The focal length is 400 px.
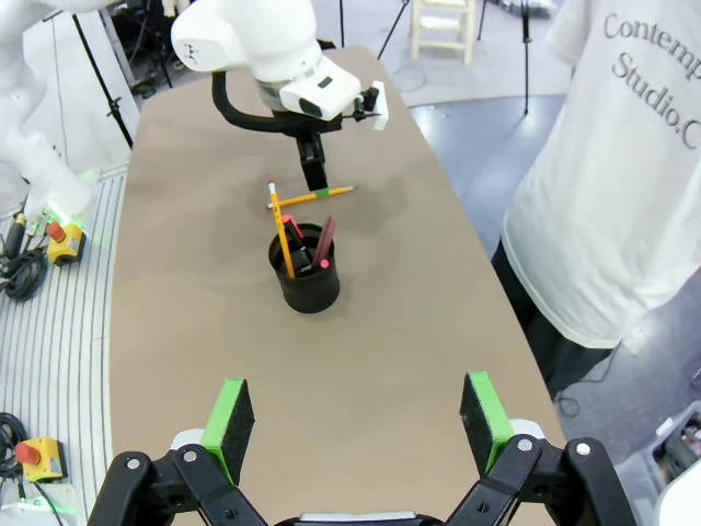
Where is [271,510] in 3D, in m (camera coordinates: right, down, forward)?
(-0.096, 0.284, 0.415)

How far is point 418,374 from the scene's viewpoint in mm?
496

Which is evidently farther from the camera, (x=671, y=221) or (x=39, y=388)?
(x=39, y=388)

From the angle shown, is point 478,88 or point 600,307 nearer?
point 600,307

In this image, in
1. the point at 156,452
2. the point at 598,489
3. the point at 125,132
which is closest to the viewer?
the point at 598,489

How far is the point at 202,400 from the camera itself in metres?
0.488

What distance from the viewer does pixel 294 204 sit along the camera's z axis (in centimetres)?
65.2

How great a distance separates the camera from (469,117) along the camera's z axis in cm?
218.3

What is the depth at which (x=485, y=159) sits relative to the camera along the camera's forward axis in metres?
1.993

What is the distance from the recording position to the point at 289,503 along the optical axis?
0.419 meters

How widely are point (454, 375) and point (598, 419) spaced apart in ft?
3.915

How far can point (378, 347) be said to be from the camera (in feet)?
1.699

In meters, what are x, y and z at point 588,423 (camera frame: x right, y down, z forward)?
(0.901, 0.568, 1.248)

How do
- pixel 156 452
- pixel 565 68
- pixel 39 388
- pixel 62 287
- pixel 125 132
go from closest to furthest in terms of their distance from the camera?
pixel 156 452 → pixel 39 388 → pixel 62 287 → pixel 125 132 → pixel 565 68

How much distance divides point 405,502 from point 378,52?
110.64 inches

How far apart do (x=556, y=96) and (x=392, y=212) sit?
2.425m

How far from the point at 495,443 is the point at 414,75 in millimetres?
2758

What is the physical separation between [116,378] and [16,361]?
1.436 ft

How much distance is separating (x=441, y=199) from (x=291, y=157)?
28.5cm

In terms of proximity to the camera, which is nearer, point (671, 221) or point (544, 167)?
point (671, 221)

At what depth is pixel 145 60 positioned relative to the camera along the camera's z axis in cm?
272.0

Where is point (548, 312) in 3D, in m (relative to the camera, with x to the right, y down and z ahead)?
(0.334, 0.066, 0.617)

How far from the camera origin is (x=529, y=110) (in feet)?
7.279
